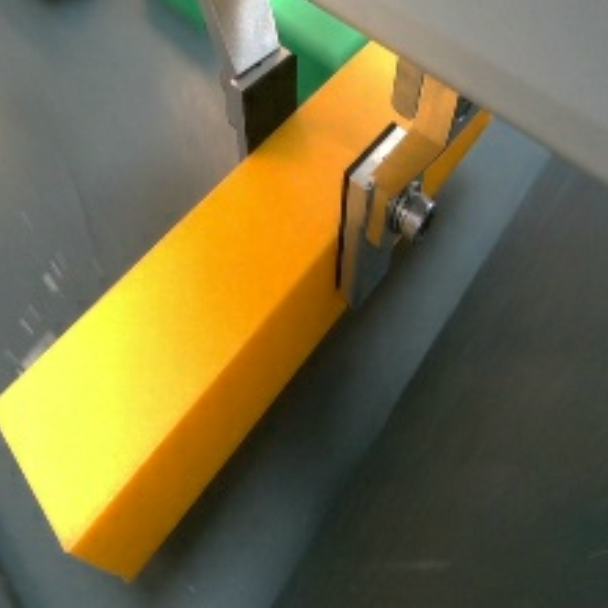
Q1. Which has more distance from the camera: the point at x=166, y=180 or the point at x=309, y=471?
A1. The point at x=166, y=180.

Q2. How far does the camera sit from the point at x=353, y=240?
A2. About 116 mm.

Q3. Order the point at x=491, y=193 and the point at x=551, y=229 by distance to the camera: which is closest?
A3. The point at x=551, y=229.

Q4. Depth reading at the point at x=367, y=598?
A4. About 109 mm.

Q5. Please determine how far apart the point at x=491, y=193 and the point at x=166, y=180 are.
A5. About 159 mm.

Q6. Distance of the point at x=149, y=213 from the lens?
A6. About 200 mm.

